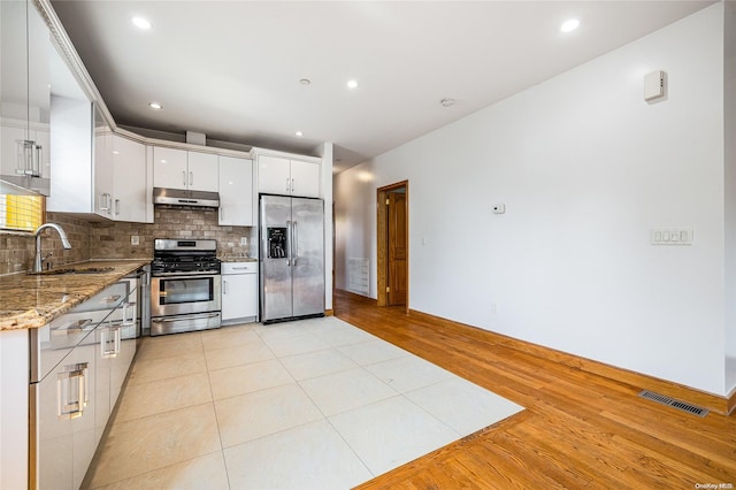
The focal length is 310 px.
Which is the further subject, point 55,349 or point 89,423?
point 89,423

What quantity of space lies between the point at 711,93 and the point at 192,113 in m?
4.74

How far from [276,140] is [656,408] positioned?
16.6 ft

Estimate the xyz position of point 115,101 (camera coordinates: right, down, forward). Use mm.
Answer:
(-2768, -1570, 3424)

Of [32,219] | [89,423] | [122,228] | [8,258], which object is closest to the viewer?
[89,423]

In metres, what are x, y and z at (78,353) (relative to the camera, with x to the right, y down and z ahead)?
(-1.16, 0.44, 1.25)

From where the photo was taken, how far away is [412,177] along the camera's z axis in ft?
15.7

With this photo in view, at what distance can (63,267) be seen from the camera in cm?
264

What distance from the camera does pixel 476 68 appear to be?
2.83 m

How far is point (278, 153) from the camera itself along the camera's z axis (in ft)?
14.6

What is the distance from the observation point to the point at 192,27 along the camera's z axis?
226cm

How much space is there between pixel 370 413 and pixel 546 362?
189cm

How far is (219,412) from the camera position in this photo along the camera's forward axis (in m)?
2.07

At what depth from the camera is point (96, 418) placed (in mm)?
1519

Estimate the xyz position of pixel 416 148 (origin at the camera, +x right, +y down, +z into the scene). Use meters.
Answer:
(0.74, -1.45, 4.70)

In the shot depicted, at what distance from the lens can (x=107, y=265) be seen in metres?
2.95

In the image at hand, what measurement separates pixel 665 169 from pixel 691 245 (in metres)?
0.58

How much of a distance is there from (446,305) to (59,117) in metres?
4.25

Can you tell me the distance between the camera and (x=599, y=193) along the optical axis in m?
2.67

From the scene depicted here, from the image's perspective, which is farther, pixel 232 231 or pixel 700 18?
pixel 232 231

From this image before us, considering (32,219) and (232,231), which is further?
(232,231)

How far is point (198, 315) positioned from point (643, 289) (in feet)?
15.0

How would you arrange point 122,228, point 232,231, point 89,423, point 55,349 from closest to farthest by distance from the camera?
point 55,349 < point 89,423 < point 122,228 < point 232,231
